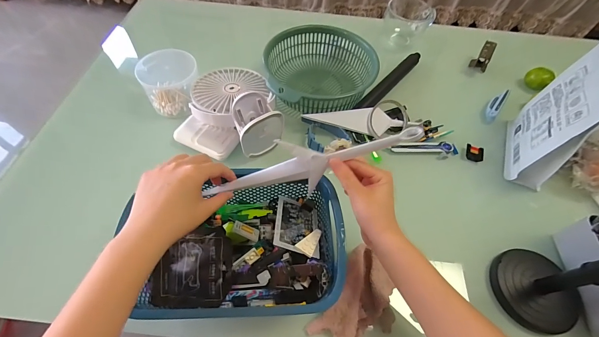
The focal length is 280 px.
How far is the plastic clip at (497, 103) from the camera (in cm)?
61.1
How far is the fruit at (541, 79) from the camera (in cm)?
63.9
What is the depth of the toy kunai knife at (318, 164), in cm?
33.3
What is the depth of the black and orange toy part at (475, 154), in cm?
53.9
